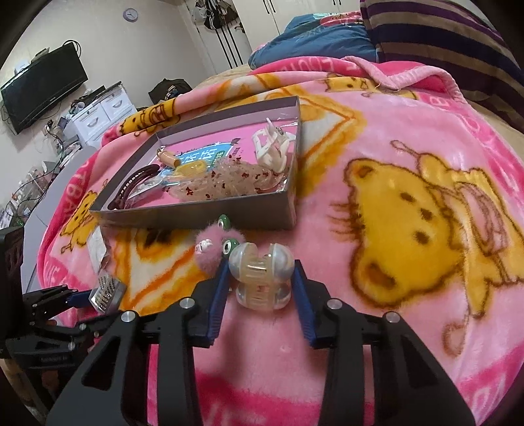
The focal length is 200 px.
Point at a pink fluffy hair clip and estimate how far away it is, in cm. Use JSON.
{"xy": [219, 238], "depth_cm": 13.4}
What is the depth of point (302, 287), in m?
0.09
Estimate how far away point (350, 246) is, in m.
0.13
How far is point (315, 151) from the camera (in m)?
0.22
